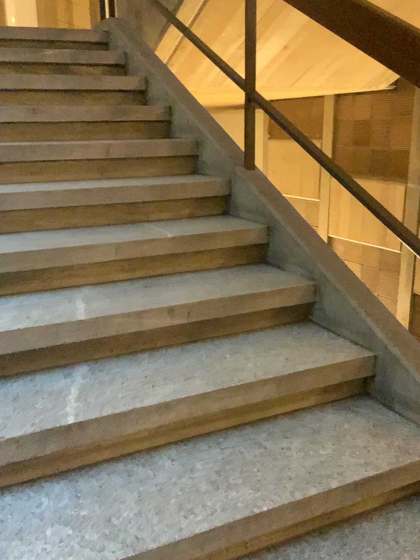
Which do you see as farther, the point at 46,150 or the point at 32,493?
the point at 46,150

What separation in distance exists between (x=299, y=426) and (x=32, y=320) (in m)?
0.83

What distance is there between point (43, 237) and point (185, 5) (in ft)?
6.33

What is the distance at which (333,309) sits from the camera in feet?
6.58

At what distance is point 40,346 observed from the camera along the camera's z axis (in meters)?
1.71

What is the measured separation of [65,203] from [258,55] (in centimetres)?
218

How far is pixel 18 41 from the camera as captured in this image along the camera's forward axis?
3.33 metres

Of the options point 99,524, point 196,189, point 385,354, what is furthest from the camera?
point 196,189

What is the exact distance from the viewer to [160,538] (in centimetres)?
125

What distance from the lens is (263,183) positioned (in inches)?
97.1

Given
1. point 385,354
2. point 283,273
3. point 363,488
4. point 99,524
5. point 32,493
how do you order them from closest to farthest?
point 99,524 < point 32,493 < point 363,488 < point 385,354 < point 283,273

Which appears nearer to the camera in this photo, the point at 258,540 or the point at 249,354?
the point at 258,540

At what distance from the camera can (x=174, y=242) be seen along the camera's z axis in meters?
2.16

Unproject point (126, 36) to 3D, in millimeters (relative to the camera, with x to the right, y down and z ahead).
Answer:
(-495, -1450, 3588)

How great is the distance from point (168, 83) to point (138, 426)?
2.14 meters

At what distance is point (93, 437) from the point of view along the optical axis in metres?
1.48

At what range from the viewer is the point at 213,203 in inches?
101

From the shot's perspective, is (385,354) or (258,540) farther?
(385,354)

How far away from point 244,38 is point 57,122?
3.18 feet

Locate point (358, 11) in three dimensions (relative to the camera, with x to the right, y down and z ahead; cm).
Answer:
(44, -79, 178)

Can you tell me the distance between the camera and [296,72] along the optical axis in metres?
4.31

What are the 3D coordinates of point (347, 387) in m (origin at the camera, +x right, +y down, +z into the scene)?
(0.43, 0.34, 1.84)

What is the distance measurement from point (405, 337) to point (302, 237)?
0.54 metres
